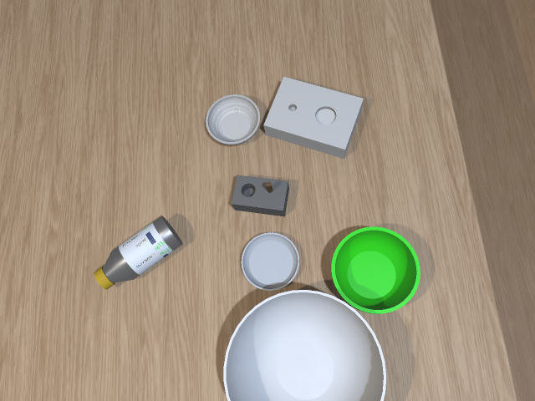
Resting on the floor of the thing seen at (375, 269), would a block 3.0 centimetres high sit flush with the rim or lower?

Yes

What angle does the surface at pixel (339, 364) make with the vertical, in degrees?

72

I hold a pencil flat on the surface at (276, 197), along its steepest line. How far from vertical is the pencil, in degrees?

90

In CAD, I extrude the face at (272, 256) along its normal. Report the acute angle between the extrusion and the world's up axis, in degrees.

0

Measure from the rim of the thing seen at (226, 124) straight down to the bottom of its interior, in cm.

2.3

